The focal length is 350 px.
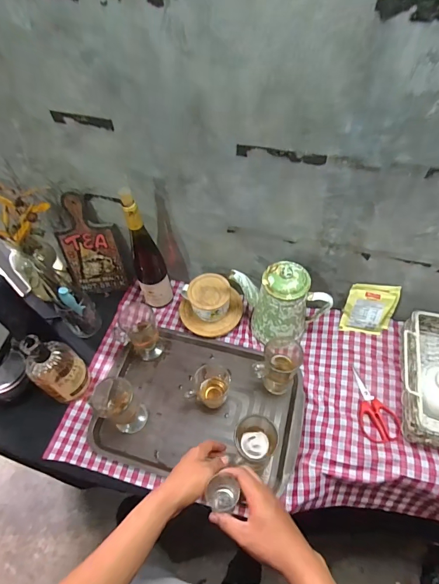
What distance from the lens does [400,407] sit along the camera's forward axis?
695 millimetres

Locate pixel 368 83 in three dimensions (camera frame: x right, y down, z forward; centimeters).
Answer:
(19.1, -26.8, 44.6)

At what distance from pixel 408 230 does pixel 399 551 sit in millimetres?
1118

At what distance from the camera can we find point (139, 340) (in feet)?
2.493

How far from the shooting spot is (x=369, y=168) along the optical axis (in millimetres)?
539

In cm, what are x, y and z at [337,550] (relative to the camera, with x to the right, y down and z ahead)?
(37.7, 82.5, 110.4)

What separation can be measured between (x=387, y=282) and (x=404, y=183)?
24.9 cm

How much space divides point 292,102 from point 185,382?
58.8 centimetres

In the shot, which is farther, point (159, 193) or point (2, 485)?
point (2, 485)

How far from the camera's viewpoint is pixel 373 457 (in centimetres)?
64.2

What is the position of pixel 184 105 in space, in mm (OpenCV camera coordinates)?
(-54, -288, 534)

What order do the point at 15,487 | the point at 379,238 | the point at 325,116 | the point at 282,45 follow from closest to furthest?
the point at 282,45
the point at 325,116
the point at 379,238
the point at 15,487

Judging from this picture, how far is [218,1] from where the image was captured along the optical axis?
0.411 m

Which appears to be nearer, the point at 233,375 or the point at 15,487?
the point at 233,375

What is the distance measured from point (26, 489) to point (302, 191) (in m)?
1.354

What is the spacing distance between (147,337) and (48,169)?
0.417 m

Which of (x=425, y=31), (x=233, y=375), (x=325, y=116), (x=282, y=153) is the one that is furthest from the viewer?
(x=233, y=375)

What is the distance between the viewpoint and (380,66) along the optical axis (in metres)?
0.425

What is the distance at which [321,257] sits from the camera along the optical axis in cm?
72.0

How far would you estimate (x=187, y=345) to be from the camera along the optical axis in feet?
2.708

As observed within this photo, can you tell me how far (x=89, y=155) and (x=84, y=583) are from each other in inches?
26.03

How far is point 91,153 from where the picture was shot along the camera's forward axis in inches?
26.24
